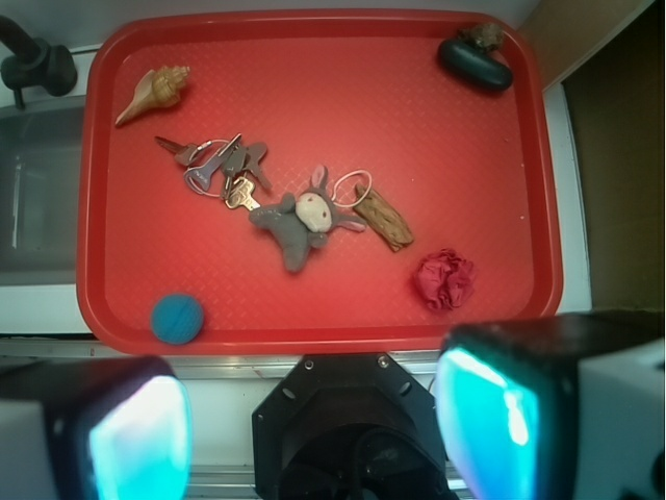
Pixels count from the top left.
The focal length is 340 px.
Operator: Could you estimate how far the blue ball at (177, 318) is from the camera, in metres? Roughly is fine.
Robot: About 0.27m
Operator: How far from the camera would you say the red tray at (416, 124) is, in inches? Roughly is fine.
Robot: About 12in
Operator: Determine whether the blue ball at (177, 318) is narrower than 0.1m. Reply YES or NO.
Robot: YES
